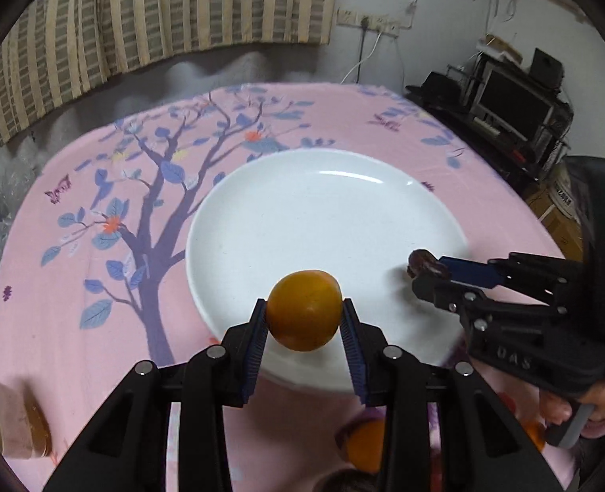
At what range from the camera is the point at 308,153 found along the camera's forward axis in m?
0.268

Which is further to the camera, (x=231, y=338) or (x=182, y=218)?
(x=182, y=218)

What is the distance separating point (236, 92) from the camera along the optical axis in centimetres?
41.7

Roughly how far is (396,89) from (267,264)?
1252 millimetres

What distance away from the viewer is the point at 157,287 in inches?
7.26

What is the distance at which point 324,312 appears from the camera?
108 mm

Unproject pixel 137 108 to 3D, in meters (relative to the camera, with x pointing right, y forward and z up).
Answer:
(-0.632, 0.664, 0.525)

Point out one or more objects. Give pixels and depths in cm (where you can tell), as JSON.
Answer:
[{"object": "pink tablecloth", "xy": [88, 342]}, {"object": "dark round fruit", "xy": [346, 487]}, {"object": "orange fruit", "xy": [304, 310], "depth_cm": 10.7}, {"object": "purple tree", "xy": [156, 207], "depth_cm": 23.9}]

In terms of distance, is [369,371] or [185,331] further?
[185,331]

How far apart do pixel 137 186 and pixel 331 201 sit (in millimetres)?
245

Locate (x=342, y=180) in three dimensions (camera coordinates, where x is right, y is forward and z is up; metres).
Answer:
(0.045, 0.270, 0.075)

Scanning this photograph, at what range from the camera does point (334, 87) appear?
1.637ft

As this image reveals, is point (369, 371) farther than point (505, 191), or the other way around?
point (505, 191)

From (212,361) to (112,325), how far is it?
16.6 cm

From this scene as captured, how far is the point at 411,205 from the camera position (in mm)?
253

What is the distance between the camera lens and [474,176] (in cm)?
32.2

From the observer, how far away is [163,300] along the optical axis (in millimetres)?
178

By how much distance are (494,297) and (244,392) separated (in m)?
0.262
